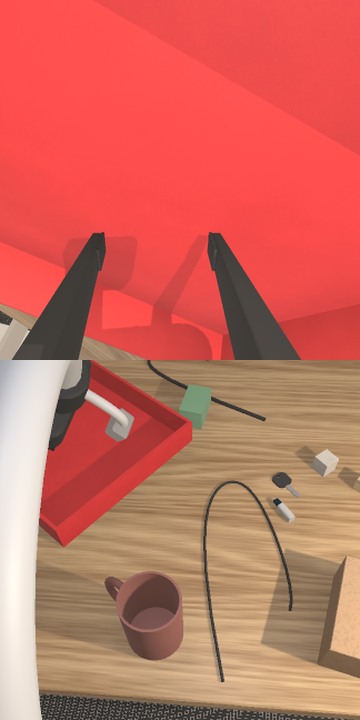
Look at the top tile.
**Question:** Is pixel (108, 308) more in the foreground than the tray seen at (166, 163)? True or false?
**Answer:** False.

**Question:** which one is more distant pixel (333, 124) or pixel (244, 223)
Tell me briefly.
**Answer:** Pixel (244, 223) is the farther one.

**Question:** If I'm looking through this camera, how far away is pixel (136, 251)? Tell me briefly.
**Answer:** 0.184 meters or so.

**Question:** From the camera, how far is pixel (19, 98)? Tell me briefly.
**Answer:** It's 0.108 meters away.

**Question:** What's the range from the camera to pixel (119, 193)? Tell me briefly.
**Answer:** Depth: 0.141 meters.

